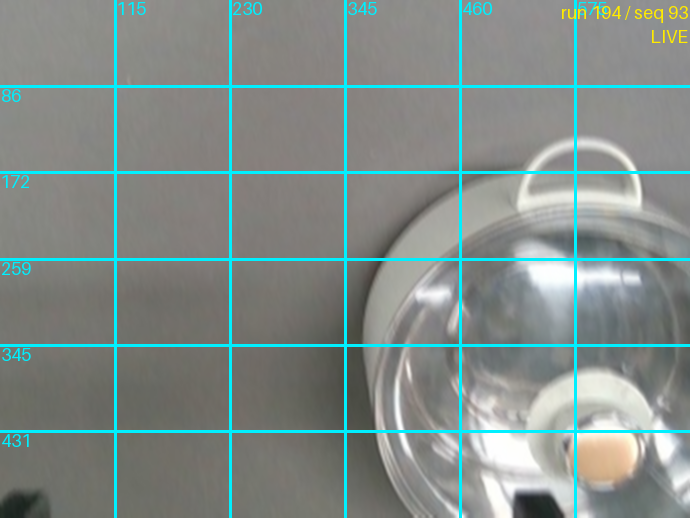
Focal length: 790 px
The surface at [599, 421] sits 41.7 centimeters from the camera.
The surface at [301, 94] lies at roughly 55.3 centimeters from the camera.
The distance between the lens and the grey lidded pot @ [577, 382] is 43.5 centimeters.
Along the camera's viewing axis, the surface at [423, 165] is 56.6 centimeters out.
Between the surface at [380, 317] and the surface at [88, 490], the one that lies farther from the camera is the surface at [88, 490].
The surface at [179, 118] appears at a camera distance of 55.7 centimeters.
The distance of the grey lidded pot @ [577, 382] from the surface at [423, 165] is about 20.1 centimeters.
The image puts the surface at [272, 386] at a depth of 61.2 centimeters.
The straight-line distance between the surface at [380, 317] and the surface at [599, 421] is 15.1 centimeters.
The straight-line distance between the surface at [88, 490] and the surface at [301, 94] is 36.3 centimeters.
